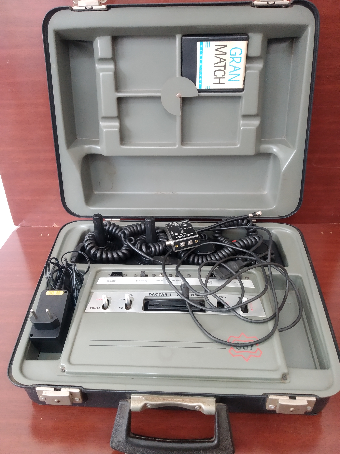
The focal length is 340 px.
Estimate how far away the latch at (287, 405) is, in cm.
37.6
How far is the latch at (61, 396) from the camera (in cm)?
38.8
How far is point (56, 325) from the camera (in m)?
0.447
